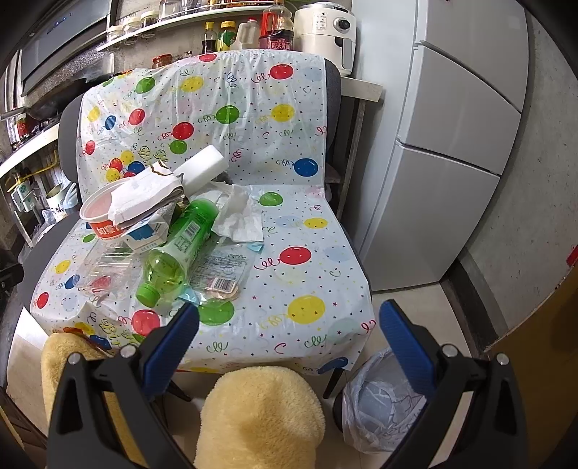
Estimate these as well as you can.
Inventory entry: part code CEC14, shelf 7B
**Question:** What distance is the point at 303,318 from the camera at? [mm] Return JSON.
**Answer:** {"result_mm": 282}

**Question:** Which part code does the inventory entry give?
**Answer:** CEC14

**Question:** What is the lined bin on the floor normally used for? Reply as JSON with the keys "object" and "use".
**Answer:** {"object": "lined bin", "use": "holding rubbish"}

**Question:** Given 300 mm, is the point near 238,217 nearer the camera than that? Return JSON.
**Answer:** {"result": false}

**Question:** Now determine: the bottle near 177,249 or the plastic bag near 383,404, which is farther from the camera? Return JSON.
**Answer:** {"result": "plastic bag"}

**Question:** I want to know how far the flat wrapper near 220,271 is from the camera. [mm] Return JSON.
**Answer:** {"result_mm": 336}

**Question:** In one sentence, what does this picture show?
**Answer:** A kitchen corner with a table under a colourful polka-dot cover, holding a green bottle, tissues and packaging, with a large grey fridge to the right and dark gripper fingers in the foreground.

